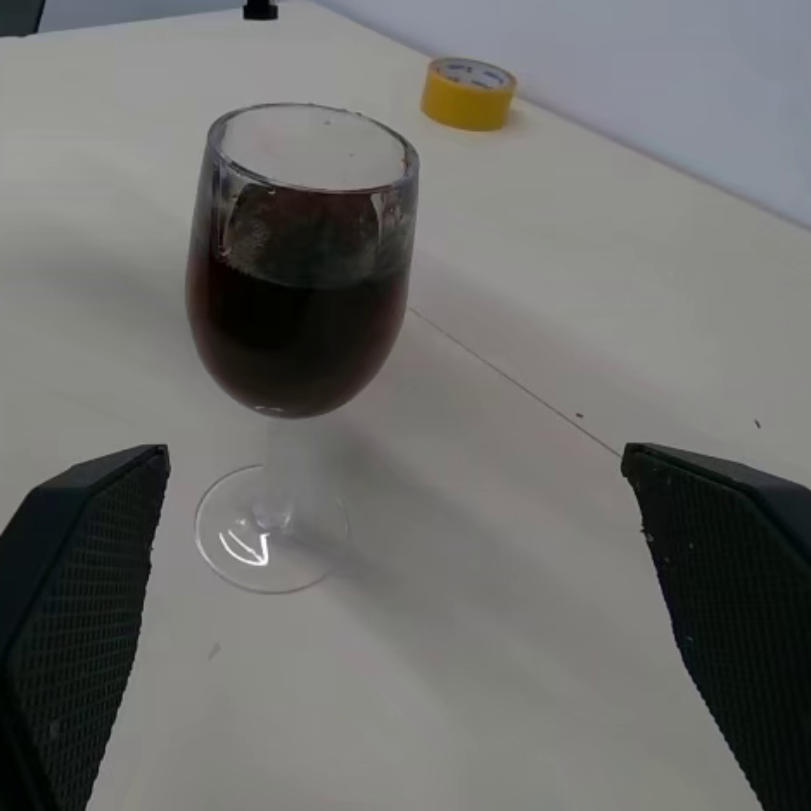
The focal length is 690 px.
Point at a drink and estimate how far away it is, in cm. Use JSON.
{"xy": [298, 332], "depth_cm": 19.7}
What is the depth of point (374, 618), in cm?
26.0
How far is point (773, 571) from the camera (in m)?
0.07
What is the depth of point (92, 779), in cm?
7.3
